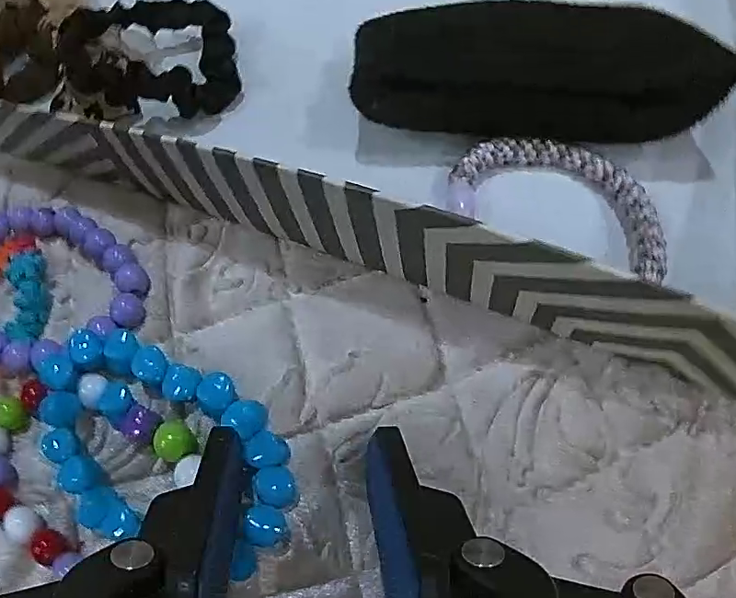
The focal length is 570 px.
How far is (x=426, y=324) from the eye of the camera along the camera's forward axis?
0.453 ft

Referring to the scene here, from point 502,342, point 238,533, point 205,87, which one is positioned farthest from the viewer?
point 205,87

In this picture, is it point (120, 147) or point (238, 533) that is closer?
point (238, 533)

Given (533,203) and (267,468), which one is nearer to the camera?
(267,468)

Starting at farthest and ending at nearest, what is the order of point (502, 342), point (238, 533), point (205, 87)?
point (205, 87)
point (502, 342)
point (238, 533)

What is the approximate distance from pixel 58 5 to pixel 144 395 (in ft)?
0.583

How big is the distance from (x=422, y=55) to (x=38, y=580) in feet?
0.549

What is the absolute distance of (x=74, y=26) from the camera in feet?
0.523

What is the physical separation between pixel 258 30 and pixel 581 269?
15.9 cm

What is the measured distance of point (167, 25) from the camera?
18.7 centimetres

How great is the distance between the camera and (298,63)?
0.186 meters

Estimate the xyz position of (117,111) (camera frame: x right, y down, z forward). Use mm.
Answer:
(-86, -66, 177)

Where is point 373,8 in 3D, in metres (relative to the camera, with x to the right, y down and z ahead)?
(0.005, -0.111, 0.198)

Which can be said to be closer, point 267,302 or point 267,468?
point 267,468

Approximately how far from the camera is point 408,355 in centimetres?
13.5

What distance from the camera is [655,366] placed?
12.6cm

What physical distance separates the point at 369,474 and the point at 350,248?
0.054 meters

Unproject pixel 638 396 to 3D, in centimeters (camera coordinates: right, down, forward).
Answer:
(6.5, 2.3, 12.5)

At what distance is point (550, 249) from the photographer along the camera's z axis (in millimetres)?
102

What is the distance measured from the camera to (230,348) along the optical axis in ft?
0.458

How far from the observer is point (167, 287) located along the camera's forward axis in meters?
0.150

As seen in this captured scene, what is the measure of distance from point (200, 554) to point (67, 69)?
163 mm

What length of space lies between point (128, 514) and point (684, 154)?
0.185m
